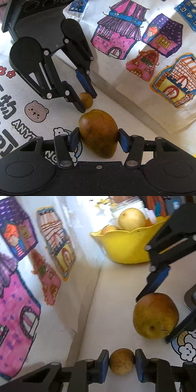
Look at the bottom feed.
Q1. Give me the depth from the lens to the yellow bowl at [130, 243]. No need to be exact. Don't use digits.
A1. Twelve inches.

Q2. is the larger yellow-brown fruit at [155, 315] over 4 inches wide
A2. Nope.

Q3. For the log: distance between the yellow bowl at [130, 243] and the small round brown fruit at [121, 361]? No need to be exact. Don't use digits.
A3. Ten inches.

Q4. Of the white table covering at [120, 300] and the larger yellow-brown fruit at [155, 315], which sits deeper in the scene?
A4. The white table covering.

